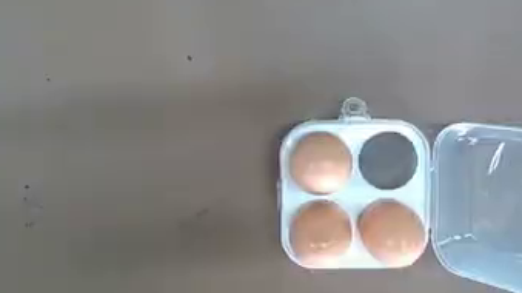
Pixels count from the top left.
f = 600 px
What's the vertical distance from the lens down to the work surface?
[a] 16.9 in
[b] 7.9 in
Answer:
a
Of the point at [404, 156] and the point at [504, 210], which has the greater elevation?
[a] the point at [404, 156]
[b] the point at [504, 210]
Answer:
b
